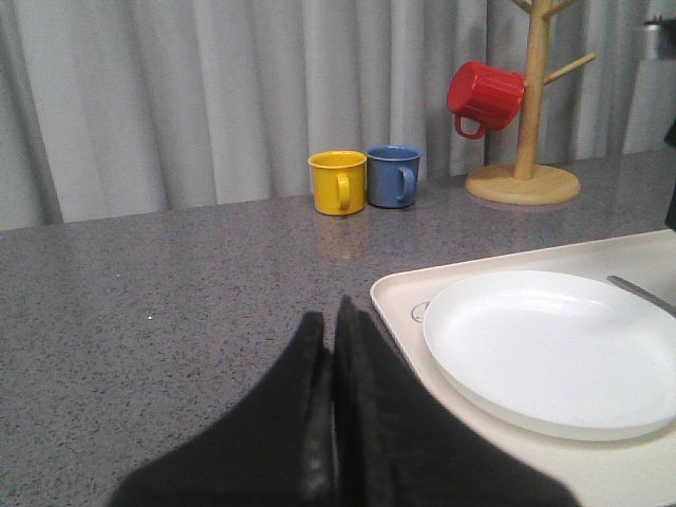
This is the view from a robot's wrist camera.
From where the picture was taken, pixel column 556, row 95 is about 80.2 centimeters away.
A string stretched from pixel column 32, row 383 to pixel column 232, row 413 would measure 38.9 centimeters.
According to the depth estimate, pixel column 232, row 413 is 7.5 centimeters from the camera.
